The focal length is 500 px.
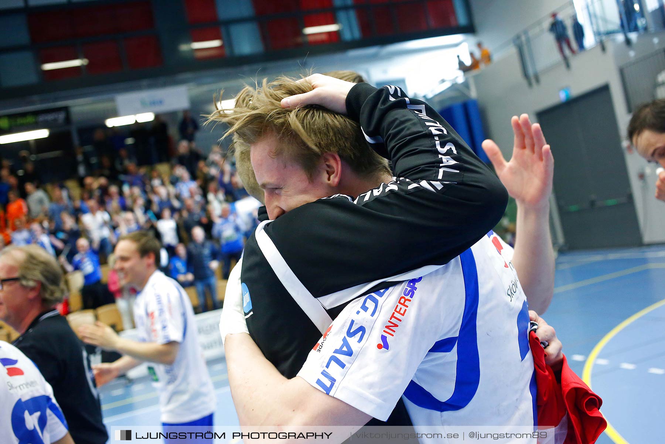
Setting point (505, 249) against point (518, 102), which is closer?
point (505, 249)

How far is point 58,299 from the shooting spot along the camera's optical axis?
297 centimetres

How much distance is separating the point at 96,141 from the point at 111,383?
10.1 meters

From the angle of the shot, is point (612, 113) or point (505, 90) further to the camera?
point (505, 90)

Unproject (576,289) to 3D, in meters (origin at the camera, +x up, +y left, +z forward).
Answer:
(-1.26, -4.55, 9.34)

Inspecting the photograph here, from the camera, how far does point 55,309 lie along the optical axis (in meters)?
2.96

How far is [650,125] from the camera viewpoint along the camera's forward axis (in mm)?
2867

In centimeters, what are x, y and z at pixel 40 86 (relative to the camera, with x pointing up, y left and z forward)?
(411, 884, 1520)

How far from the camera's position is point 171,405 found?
147 inches

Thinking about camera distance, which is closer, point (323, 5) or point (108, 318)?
point (108, 318)

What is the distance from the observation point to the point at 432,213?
0.98 metres

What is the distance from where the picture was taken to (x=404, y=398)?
1204mm

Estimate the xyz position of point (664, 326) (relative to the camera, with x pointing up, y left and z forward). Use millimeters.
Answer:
(-1205, -3823, 5770)

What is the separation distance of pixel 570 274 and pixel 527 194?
10904 millimetres

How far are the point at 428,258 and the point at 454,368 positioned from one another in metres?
0.27

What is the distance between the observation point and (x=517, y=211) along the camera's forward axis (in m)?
1.64

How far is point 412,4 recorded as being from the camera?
719 inches

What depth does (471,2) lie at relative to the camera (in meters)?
19.4

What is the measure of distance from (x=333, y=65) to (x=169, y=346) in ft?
50.9

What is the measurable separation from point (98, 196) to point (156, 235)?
3.05 metres

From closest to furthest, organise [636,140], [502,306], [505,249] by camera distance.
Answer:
[502,306] → [505,249] → [636,140]

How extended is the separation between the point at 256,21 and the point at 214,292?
32.2 ft

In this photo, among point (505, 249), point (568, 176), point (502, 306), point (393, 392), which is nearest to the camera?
point (393, 392)
